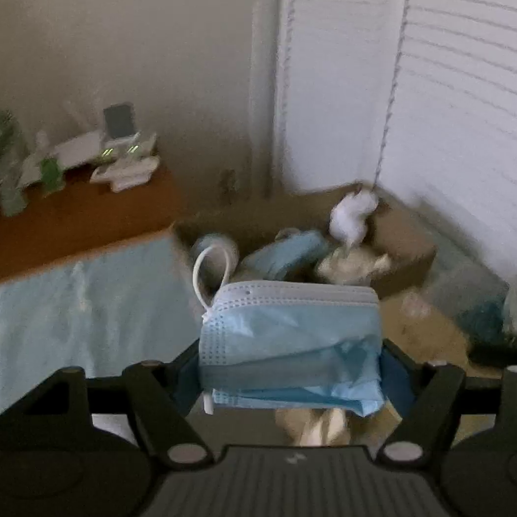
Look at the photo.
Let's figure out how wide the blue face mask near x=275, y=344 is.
~7 centimetres
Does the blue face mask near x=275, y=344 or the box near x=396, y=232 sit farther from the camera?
the box
